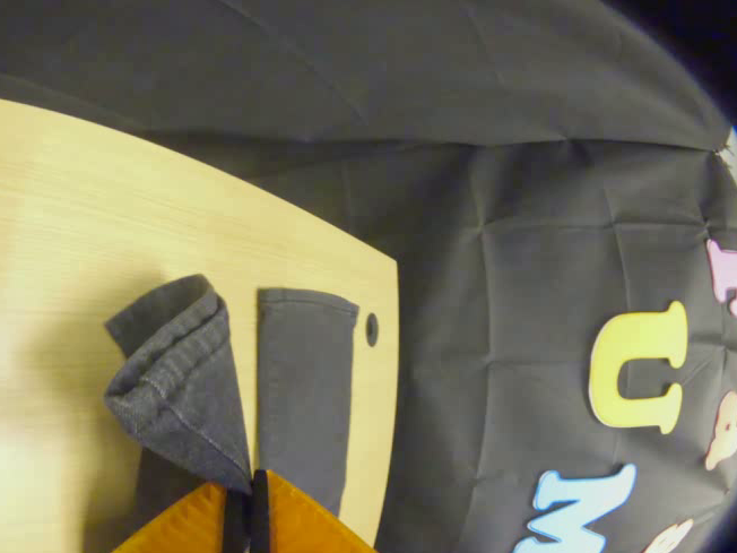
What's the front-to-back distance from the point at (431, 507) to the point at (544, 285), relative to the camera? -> 6.0 inches
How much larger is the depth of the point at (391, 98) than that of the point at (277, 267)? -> 20.9 inches
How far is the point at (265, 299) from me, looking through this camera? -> 14.2 inches
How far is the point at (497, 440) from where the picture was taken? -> 32.6 inches
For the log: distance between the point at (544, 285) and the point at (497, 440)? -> 18.9 inches
